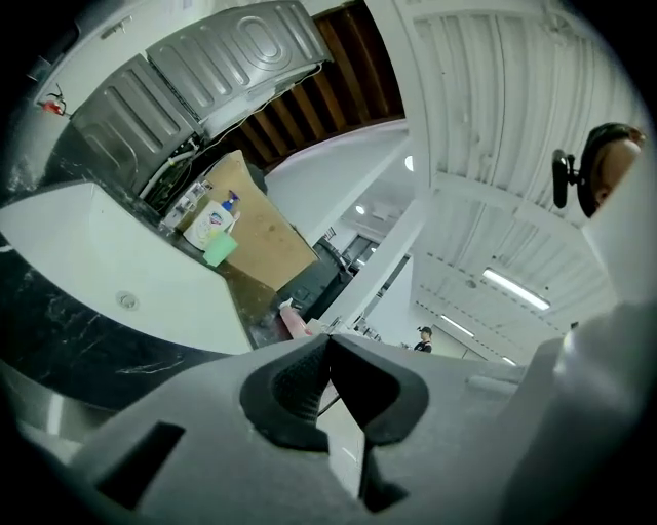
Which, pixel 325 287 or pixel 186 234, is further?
pixel 325 287

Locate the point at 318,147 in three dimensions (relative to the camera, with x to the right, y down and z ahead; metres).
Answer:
(-0.131, -1.601, 1.942)

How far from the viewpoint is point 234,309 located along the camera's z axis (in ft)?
1.046

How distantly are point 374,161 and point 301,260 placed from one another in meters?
1.066

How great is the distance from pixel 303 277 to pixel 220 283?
2.911ft

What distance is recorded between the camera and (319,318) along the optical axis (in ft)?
5.124

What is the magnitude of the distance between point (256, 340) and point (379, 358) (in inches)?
11.80

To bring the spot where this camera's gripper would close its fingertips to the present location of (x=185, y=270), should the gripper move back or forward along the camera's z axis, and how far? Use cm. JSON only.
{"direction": "forward", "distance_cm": 16.2}

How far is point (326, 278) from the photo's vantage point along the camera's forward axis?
4.808 ft

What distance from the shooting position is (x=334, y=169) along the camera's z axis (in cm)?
133.2

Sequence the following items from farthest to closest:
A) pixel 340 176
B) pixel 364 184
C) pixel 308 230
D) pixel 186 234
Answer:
pixel 340 176 → pixel 364 184 → pixel 308 230 → pixel 186 234

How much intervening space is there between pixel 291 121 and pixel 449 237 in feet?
9.326

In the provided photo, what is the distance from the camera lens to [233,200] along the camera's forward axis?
1.364 ft

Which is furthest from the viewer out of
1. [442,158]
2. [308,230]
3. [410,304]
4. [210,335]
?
[410,304]

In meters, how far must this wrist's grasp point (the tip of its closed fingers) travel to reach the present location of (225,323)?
0.256

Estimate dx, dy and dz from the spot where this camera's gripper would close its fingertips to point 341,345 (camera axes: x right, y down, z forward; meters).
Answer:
(0.000, -0.003, -0.027)

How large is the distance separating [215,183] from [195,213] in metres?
0.120

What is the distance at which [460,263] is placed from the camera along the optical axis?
92.02 inches

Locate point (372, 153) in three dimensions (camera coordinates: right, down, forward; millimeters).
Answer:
(407, -971, 1239)

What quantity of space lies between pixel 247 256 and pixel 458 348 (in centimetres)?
574.0

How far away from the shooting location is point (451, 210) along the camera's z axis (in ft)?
5.853

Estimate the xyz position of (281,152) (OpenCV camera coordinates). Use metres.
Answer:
(-0.615, -1.421, 1.788)

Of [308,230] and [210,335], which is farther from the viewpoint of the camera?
[308,230]

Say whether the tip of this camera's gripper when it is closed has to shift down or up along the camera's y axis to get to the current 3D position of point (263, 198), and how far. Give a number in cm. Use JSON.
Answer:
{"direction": "up", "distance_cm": 25.5}

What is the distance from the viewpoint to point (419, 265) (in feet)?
10.760

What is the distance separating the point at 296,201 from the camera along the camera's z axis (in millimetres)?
1289

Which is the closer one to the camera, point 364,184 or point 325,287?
point 364,184
